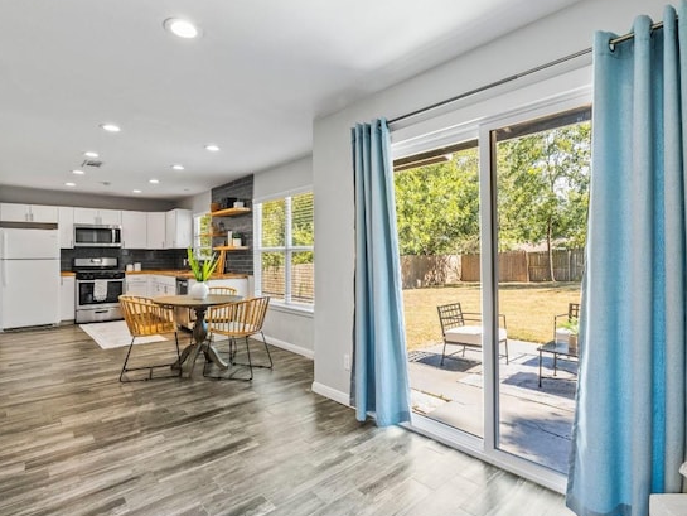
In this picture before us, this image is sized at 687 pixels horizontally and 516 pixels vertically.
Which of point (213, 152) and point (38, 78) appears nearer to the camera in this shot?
point (38, 78)

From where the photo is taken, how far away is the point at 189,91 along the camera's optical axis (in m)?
2.89

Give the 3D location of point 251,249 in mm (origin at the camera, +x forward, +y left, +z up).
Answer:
(5849, 1325, 128)

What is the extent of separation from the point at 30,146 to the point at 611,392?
17.7ft

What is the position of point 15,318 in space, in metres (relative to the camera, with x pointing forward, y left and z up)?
(6.32, 5.03, -0.93)

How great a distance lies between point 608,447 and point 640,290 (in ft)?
2.22

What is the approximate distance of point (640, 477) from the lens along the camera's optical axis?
1490 millimetres

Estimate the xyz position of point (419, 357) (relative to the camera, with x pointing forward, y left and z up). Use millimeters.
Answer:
(3128, -597, -781)

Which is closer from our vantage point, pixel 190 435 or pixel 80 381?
pixel 190 435

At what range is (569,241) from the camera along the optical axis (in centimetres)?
205

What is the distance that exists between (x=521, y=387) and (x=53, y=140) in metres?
4.69

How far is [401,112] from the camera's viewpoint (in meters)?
2.74

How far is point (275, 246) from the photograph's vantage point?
546 centimetres

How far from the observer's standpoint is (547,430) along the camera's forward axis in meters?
2.30

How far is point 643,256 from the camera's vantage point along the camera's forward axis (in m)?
1.51

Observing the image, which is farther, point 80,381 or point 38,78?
point 80,381

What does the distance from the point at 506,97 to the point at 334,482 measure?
2268 millimetres

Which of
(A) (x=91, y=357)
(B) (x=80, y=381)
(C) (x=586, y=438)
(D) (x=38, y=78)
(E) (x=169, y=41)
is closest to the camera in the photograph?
(C) (x=586, y=438)

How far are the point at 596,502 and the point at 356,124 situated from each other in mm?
2625

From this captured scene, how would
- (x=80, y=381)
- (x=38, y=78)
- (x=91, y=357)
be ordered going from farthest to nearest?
(x=91, y=357)
(x=80, y=381)
(x=38, y=78)

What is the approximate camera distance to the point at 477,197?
8.25 feet

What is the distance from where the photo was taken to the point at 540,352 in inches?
87.4

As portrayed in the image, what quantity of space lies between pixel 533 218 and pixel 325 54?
1532 mm
